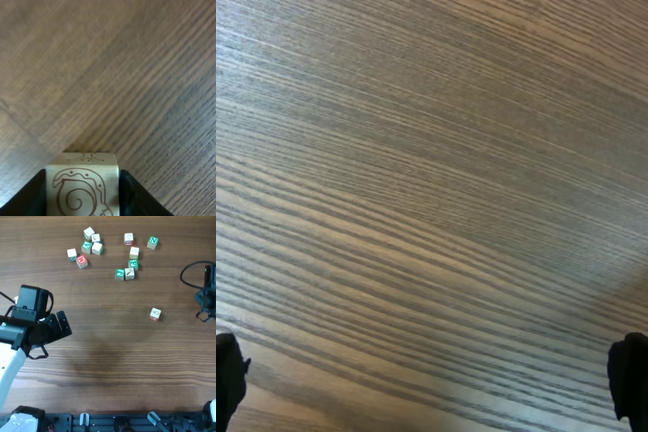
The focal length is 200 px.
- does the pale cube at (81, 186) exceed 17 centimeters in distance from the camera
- No.
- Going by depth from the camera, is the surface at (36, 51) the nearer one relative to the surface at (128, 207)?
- No.
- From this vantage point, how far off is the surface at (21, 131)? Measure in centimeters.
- The camera is 10.9 centimeters from the surface at (21, 131).
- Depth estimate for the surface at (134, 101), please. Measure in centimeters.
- Estimated at 11.2 centimeters.
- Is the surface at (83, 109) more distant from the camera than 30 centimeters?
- No.
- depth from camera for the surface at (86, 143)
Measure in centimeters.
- It's 11.0 centimeters away.
